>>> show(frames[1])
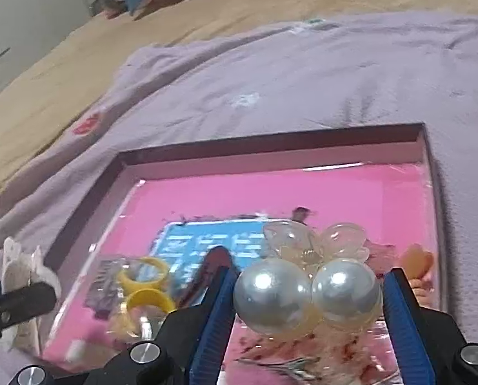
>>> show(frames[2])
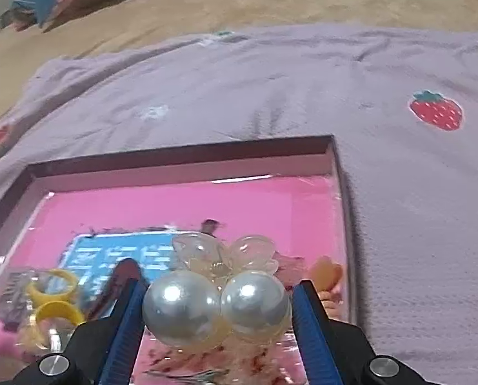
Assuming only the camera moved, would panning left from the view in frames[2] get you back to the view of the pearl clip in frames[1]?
Yes.
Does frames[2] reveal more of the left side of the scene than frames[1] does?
No.
